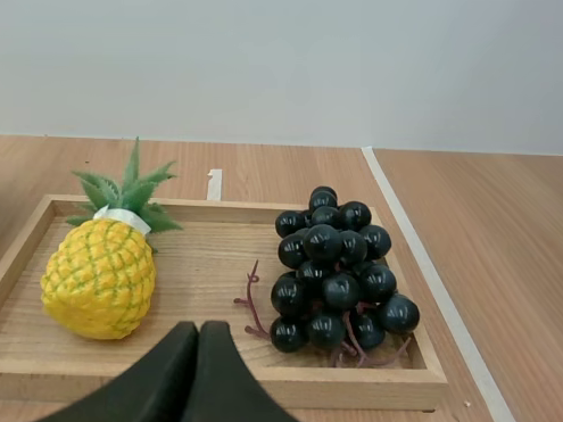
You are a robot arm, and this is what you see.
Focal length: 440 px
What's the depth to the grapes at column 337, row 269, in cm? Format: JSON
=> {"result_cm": 24.3}
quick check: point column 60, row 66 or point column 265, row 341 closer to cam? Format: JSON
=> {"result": "point column 265, row 341"}
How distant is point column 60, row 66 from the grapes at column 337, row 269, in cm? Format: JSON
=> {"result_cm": 35.5}
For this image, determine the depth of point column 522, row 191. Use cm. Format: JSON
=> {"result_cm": 45.5}
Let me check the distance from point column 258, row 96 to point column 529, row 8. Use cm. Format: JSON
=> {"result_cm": 27.0}
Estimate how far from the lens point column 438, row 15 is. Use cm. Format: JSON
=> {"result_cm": 43.1}
